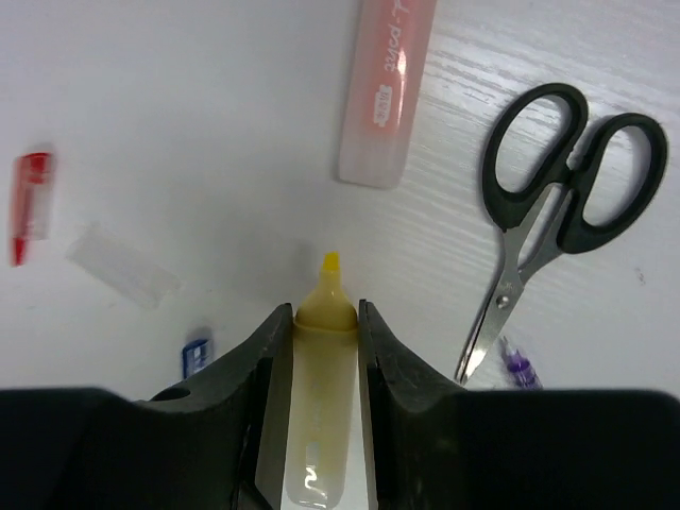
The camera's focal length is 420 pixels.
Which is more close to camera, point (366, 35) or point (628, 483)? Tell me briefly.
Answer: Point (628, 483) is nearer.
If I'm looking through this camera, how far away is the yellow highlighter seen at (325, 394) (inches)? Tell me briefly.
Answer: 6.0in, roughly.
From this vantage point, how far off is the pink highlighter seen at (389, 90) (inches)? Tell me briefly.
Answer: 5.5in from the camera.
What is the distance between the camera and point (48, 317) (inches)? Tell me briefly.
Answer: About 7.2in.
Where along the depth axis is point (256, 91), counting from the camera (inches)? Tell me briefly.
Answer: Roughly 6.0in.
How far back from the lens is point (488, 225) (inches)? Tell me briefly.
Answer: Maybe 6.3in.
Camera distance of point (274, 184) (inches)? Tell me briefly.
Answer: The depth is 6.4in.
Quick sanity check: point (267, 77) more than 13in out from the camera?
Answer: No.
